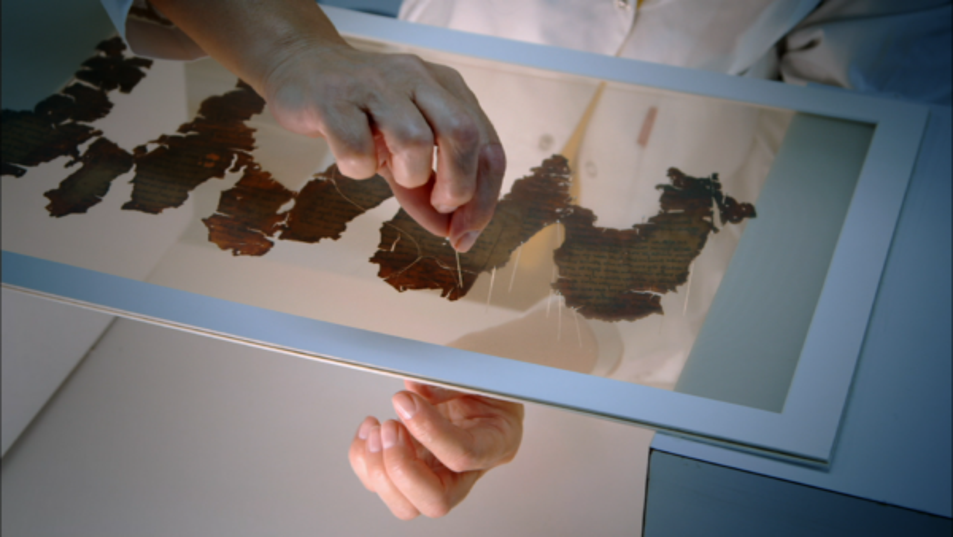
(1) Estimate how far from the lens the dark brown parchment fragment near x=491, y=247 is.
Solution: 30.3 cm
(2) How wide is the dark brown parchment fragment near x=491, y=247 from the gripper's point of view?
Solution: 4.9 cm
